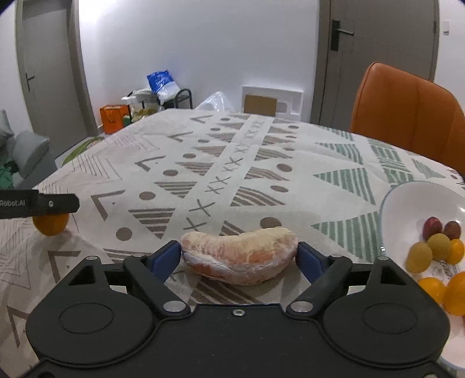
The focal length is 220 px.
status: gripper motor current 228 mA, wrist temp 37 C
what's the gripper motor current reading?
228 mA
How far is the orange chair at (407, 110) from the white bowl at (407, 201)?
approximately 50.6 centimeters
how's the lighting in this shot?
Bright and fairly even.
Could a parallel gripper set to 6.9 centimeters close around the peeled pomelo segment at (240, 256)?
yes
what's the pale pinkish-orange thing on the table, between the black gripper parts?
It looks like a peeled citrus segment, probably pomelo.
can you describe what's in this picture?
A black gripper is at a table with a leaf-patterned cloth, with a peeled citrus segment in front of it, a white bowl of fruit on the right, and chairs and a doorway behind.
